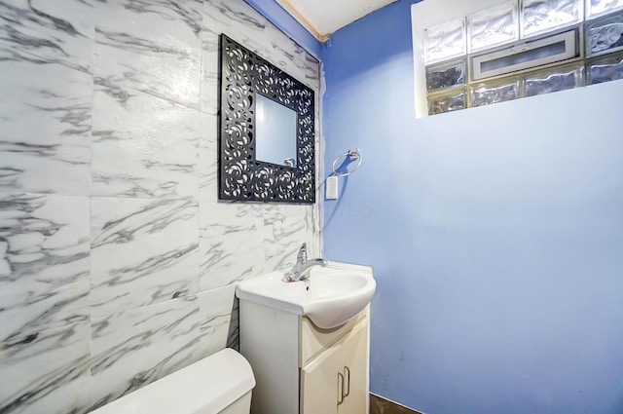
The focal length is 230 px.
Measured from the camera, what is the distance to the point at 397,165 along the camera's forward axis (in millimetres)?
1291

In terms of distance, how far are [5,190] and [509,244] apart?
5.46 ft

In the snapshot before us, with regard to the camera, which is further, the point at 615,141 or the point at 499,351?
the point at 499,351

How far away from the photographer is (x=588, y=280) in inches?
35.0

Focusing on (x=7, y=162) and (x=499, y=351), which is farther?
(x=499, y=351)

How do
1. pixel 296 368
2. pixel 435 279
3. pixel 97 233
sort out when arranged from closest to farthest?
pixel 97 233 → pixel 296 368 → pixel 435 279

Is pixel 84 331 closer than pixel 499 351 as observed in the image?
Yes

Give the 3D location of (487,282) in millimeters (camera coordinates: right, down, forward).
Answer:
(808, 345, 1062)

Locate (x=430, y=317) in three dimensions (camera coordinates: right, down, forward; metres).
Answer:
(0.61, 0.56, 1.18)

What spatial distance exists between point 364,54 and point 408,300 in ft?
4.74

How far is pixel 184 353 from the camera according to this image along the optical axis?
83 cm

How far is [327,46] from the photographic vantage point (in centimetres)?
153

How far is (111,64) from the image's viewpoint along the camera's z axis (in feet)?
2.22

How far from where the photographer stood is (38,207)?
1.86 feet

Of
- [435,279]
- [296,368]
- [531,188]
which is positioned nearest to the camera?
[296,368]

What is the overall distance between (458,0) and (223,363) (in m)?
1.95

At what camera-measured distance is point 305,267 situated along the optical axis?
115cm

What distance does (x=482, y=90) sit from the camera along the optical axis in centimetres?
119

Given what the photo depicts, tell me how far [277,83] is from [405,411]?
1.86 meters

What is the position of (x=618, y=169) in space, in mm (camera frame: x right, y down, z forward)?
(1129, -140, 849)

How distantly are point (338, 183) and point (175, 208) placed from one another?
0.95 meters

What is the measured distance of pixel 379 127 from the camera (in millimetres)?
1352

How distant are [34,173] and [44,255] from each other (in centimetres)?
20
